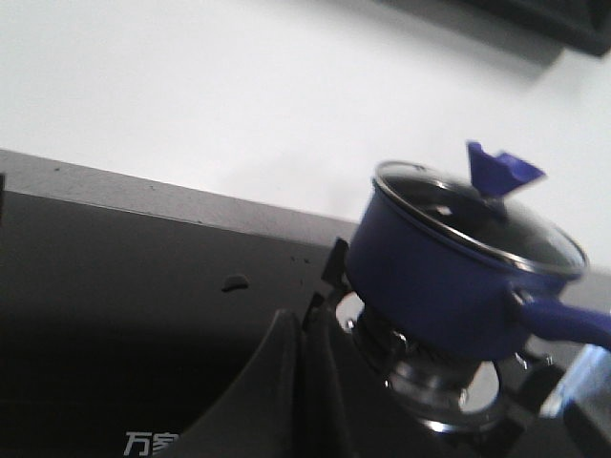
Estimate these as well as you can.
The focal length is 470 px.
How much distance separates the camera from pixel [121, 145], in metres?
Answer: Roughly 0.545 metres
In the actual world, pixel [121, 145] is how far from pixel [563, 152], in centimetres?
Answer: Roughly 60.2 centimetres
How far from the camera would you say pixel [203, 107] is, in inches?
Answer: Roughly 21.4 inches
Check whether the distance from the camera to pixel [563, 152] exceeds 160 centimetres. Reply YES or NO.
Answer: NO
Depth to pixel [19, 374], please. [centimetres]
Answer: Roughly 29.2 centimetres
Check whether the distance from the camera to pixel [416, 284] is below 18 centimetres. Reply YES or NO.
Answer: NO
